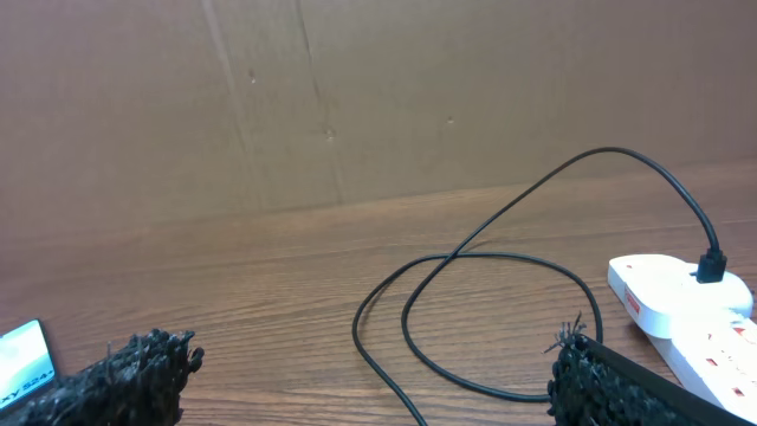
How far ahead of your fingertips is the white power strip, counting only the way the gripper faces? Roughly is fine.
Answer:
14 centimeters
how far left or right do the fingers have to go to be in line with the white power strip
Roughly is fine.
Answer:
right by 21 centimeters
